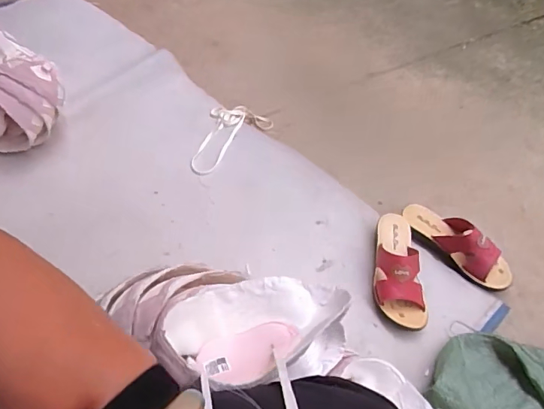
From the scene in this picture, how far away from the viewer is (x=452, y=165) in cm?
100.9

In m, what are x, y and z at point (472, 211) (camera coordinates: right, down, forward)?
(0.419, 0.015, 0.949)

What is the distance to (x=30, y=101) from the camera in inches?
36.19

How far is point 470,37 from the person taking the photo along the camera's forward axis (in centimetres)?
138.6

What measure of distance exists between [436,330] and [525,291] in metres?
0.222

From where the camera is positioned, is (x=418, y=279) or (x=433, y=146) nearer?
(x=418, y=279)

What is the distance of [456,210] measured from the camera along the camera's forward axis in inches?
37.31

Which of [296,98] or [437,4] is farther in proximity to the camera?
[437,4]

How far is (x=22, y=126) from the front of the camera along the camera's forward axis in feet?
3.079

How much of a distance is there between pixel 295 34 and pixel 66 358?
1234 mm

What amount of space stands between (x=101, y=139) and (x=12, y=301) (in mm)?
867

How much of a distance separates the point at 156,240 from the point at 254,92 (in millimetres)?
487

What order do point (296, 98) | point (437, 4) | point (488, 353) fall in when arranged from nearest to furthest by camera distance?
1. point (488, 353)
2. point (296, 98)
3. point (437, 4)

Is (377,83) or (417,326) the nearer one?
(417,326)

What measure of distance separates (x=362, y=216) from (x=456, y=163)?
274mm

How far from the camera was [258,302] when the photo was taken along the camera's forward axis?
1.693ft

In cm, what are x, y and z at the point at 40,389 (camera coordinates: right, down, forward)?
(-11.3, 9.0, 22.1)

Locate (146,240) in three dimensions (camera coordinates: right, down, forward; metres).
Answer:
(-0.244, 0.069, 0.880)

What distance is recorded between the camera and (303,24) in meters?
1.367

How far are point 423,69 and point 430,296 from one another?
2.418ft

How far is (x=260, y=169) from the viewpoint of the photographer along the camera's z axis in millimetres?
1014

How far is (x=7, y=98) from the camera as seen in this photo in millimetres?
910

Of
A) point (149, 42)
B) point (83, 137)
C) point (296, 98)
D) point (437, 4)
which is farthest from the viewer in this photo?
point (437, 4)
